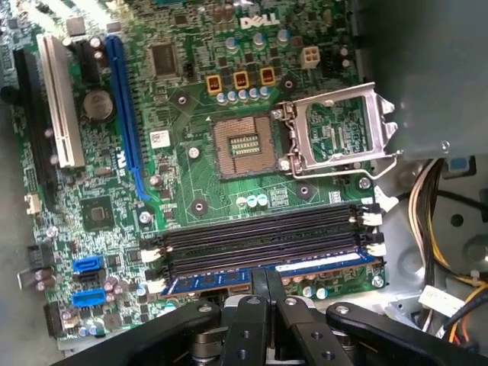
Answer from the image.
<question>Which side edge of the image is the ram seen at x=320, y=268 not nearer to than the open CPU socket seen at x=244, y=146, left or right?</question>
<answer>Left</answer>
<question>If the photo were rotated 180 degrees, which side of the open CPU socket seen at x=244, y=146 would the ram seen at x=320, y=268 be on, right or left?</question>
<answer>Left</answer>
